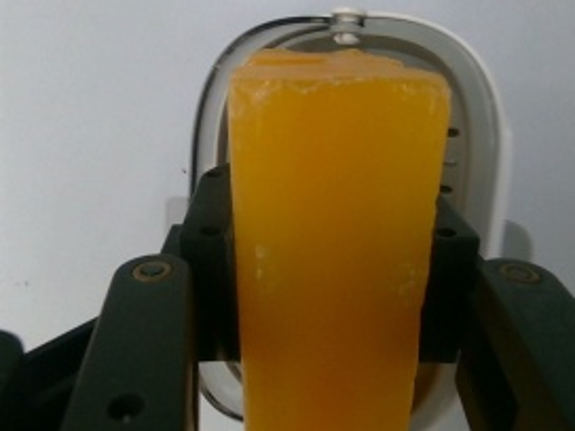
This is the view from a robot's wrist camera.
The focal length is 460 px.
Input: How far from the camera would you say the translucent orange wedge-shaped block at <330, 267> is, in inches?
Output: About 3.0 in from the camera.
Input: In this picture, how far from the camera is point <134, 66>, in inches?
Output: Roughly 7.8 in.
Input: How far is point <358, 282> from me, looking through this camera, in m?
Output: 0.077 m.
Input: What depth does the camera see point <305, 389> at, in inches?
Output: Roughly 3.3 in.
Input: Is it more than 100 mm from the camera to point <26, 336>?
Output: yes
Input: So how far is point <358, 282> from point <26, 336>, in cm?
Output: 21.2 cm or so.
